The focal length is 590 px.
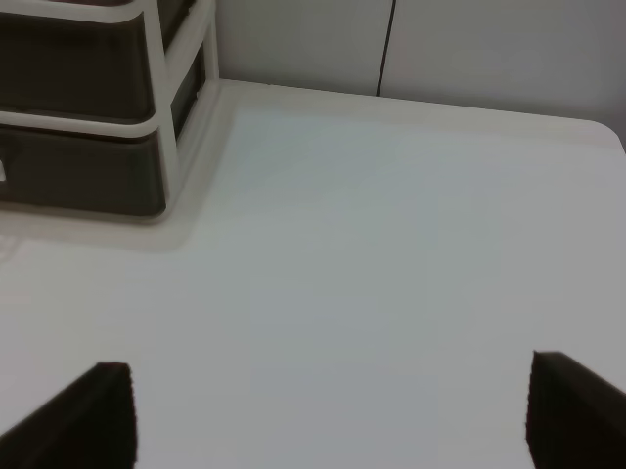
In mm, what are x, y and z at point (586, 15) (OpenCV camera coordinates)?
(284, -231, 630)

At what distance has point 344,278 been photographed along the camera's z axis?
0.490 meters

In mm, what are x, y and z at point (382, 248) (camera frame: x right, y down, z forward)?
(59, 12, 519)

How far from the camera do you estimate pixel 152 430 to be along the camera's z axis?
1.271 ft

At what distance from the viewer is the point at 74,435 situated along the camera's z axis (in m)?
0.094

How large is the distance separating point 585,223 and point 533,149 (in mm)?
113

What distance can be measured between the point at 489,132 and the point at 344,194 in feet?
0.667

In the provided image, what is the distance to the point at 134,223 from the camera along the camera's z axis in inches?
20.00

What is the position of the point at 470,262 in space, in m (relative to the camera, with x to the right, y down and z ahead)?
(0.135, 0.023, 0.517)

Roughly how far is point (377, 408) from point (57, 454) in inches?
13.64

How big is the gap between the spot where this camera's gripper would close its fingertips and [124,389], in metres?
0.039

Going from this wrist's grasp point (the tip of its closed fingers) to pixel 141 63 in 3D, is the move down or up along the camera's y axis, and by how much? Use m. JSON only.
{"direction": "up", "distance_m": 0.148}

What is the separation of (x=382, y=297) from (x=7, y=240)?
0.303 meters

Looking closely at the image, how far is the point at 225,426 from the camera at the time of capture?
1.293 feet

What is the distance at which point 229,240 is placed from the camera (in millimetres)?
508

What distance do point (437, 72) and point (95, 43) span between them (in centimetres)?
41.2

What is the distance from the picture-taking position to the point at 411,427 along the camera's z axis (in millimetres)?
407

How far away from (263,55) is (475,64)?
240 mm

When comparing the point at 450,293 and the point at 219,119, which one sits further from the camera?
the point at 219,119

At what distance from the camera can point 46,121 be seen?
43.5cm

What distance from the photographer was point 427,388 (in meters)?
0.428

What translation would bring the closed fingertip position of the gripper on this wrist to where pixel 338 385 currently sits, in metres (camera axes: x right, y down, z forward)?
(0.014, 0.077, 0.303)

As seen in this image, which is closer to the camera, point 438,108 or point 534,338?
point 534,338

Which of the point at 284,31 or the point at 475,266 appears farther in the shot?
the point at 284,31

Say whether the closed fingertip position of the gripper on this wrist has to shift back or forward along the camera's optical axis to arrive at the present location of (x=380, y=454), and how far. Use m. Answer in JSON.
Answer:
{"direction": "forward", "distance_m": 0.271}
